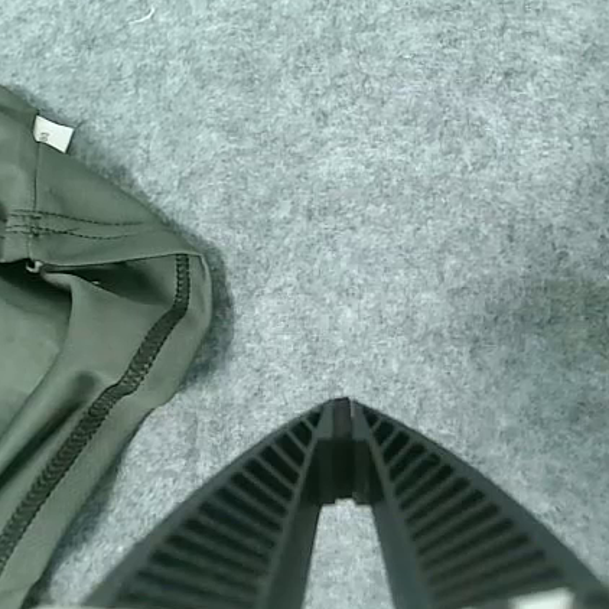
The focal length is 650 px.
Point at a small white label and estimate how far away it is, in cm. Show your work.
Location: (54, 134)
Edges: (34, 128), (69, 140)
Apparent size = sqrt((69 - 34)^2 + (140 - 128)^2) = 37 px
Real size: about 1.4 cm
Depth = focal length * real size / apparent size = 650 * 1.4 / 37 = 24.6 cm
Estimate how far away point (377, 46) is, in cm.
25.1
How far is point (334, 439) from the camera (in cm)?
12.0
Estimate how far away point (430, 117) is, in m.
0.24
